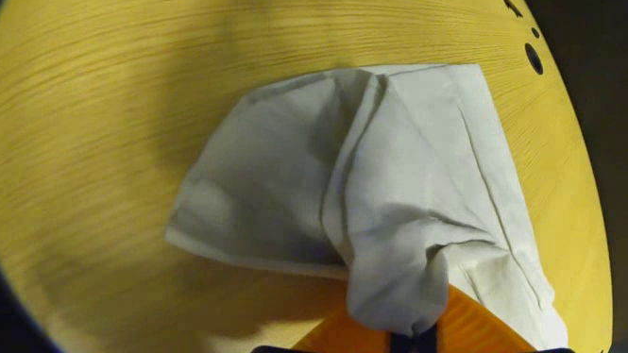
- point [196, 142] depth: 12 centimetres
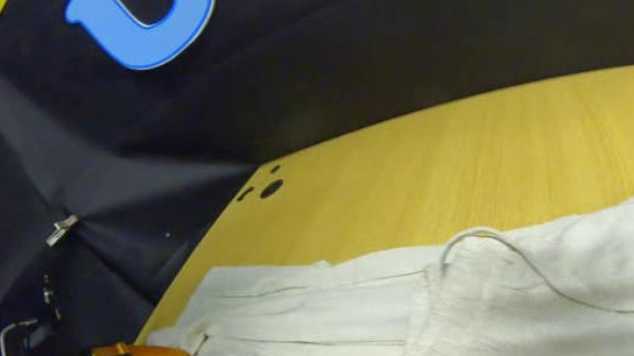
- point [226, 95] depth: 67 centimetres
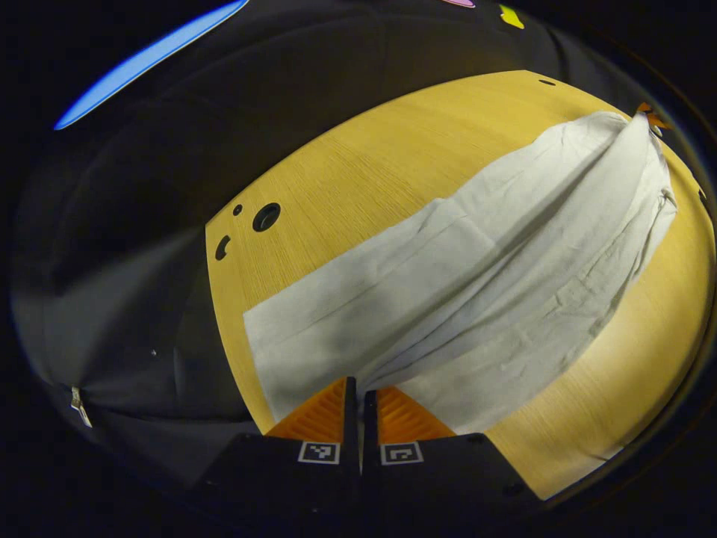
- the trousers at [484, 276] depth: 17 centimetres
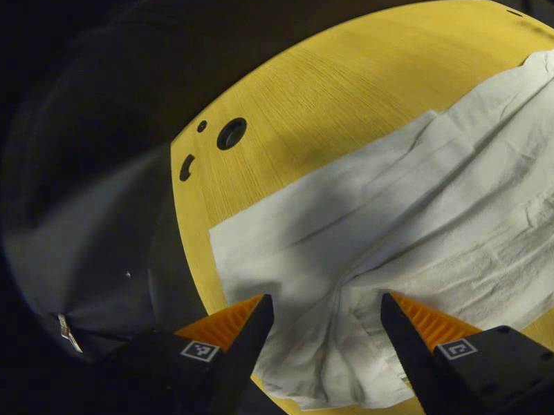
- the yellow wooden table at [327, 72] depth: 23 centimetres
